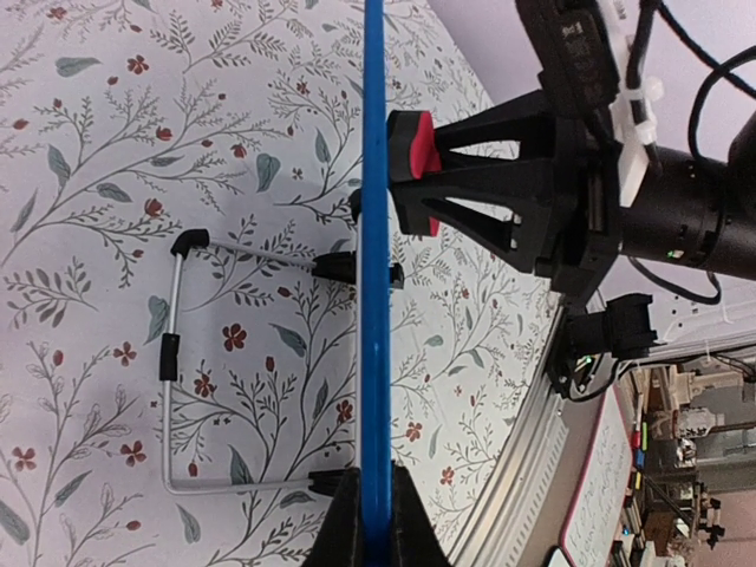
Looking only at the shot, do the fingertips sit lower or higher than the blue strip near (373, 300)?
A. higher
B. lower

B. lower

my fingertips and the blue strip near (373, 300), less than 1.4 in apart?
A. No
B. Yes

A. No

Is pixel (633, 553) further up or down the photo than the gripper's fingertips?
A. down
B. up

A. down

